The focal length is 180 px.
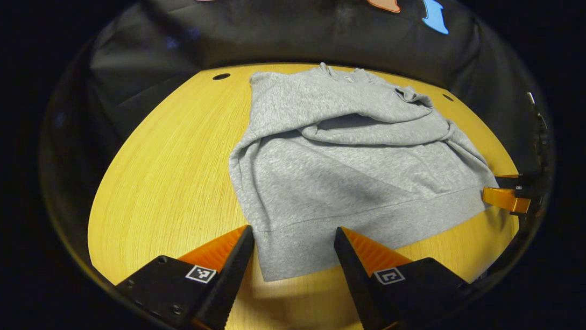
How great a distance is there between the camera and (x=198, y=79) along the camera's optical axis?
0.418 metres

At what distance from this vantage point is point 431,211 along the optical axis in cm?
14.0

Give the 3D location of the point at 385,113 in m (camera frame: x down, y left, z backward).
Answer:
(-0.098, -0.153, -0.246)

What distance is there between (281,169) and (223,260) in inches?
4.62

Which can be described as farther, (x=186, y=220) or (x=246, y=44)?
(x=246, y=44)

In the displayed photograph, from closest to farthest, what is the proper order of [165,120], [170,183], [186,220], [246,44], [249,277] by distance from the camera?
[249,277]
[186,220]
[170,183]
[165,120]
[246,44]

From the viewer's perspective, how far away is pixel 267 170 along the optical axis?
0.179m

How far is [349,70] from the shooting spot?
442mm

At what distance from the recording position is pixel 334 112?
20.0cm

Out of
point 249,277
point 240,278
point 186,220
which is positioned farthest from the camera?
point 186,220

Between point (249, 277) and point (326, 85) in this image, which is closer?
point (249, 277)

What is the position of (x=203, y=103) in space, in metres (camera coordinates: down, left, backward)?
(-0.147, 0.190, -0.306)

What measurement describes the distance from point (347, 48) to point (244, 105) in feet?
1.390

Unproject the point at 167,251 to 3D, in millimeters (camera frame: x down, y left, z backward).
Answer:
(100, 129, -119)

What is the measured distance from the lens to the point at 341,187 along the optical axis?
6.50 inches

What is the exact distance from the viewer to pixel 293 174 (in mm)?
177

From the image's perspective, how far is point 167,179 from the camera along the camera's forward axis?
178 mm

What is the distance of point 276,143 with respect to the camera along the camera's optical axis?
0.656 ft

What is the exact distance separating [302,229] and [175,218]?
13.4 centimetres

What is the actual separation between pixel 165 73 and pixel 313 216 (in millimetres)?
698

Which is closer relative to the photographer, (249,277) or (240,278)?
(240,278)

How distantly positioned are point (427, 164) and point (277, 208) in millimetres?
207

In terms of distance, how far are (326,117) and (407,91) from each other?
0.864 feet
